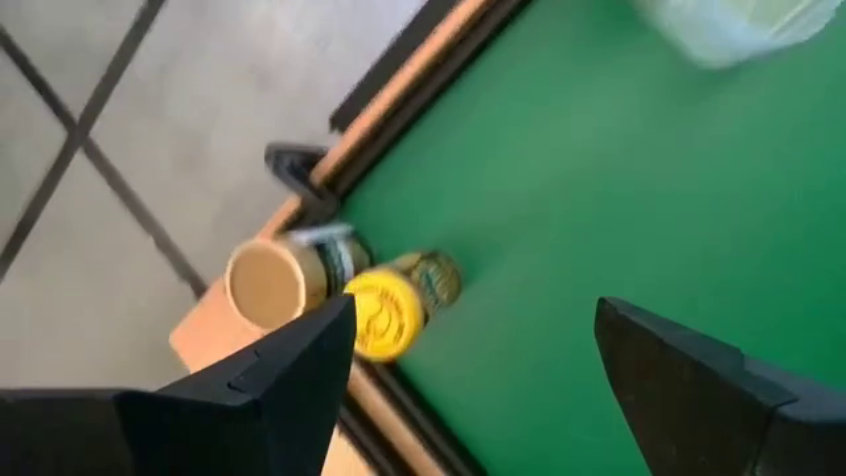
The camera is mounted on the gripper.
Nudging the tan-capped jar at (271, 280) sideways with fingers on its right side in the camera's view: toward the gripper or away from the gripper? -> away from the gripper
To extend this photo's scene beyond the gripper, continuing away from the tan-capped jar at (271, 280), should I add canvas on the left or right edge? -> right
